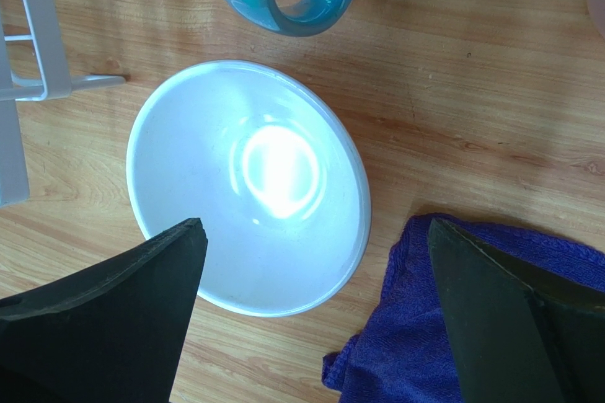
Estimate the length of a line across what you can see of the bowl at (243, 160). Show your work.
Actual span ≈ 11.5 cm
Opposite edges: (159, 87), (342, 286)
Span in pixels = √((342 − 159)² + (286 − 87)²) = 270 px
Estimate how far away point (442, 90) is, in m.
0.188
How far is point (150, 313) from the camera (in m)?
0.102
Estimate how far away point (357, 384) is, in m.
0.234
